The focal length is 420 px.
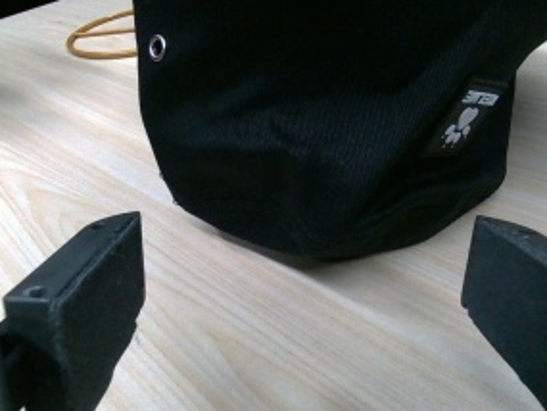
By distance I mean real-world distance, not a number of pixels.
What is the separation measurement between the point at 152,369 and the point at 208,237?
2.54 inches

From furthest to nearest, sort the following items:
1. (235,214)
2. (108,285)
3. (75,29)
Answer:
1. (75,29)
2. (235,214)
3. (108,285)

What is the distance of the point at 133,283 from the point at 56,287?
0.03m

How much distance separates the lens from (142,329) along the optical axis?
15.9 centimetres

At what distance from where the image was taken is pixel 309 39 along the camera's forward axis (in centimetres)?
12.3

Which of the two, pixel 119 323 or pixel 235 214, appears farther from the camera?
pixel 235 214

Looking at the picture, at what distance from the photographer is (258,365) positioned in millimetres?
143

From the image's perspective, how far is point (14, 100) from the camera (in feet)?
1.12

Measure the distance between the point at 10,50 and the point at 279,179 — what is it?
1.463 ft

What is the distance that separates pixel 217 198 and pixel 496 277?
0.338 ft

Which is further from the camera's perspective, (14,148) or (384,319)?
(14,148)

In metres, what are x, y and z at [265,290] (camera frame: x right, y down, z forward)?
(-0.003, 0.034, 0.166)

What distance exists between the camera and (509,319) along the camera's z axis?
87mm

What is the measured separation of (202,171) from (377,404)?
0.10m

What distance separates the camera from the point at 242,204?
0.525 ft

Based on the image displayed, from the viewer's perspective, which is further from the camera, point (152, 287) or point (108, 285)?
point (152, 287)

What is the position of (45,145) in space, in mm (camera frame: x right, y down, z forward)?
(-156, -41, 278)

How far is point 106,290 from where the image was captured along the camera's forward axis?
74mm

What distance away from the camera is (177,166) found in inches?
6.31

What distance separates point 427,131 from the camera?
136 mm

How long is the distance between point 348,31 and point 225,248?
10.5cm

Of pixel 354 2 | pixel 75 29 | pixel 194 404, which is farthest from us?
pixel 75 29

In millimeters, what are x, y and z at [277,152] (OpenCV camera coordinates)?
(1, -17, 136)
